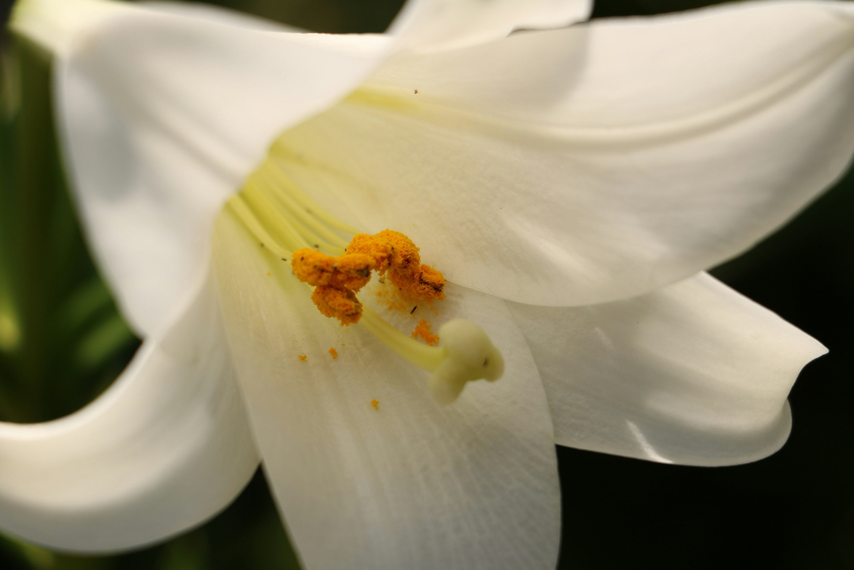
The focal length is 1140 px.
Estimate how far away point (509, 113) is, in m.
0.151
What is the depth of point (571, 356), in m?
0.165
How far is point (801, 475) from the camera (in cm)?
21.1
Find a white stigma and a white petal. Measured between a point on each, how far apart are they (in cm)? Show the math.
White stigma: at (464, 360), depth ≈ 14.8 cm
White petal: at (669, 373), depth ≈ 16.5 cm
Difference across the image ≈ 3.0 cm
Depth difference = 16.5 − 14.8 = 1.7 cm
Total distance = √(difference across the image² + depth difference²) = √(3.0² + 1.7²) = 3.4 cm
